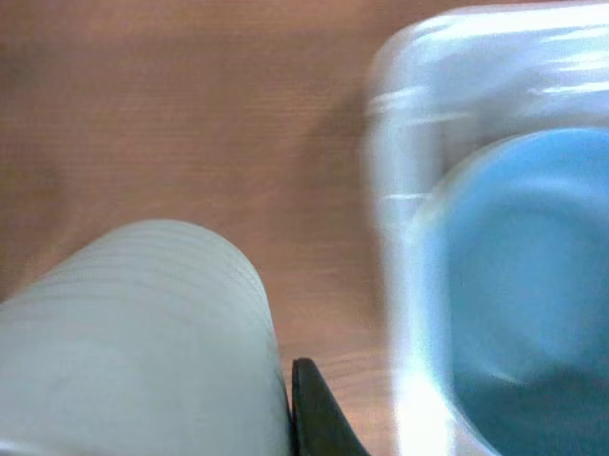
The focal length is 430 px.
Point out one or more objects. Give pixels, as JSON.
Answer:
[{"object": "container", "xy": [393, 189]}, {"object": "pale grey ribbed cup", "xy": [116, 347]}]

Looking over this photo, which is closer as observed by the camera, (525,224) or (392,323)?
(525,224)

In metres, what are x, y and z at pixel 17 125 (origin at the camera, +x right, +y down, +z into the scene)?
(-0.200, -0.072, 0.288)

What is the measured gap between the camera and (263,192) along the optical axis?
299 millimetres

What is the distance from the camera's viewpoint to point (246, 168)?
0.30 metres

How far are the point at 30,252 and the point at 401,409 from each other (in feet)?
0.94

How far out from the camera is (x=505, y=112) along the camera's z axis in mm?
302

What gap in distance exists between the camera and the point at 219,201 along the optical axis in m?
0.30

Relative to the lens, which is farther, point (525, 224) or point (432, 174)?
point (432, 174)

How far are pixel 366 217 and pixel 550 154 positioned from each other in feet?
0.39

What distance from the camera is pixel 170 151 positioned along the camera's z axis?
0.29 m

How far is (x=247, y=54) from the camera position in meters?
0.29

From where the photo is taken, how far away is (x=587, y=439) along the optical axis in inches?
10.51

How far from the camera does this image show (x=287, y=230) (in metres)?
0.30

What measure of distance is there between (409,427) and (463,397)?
6.2 cm

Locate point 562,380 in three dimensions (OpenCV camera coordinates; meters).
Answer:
(0.173, 0.102, 0.291)

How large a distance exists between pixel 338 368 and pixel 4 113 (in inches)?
11.65
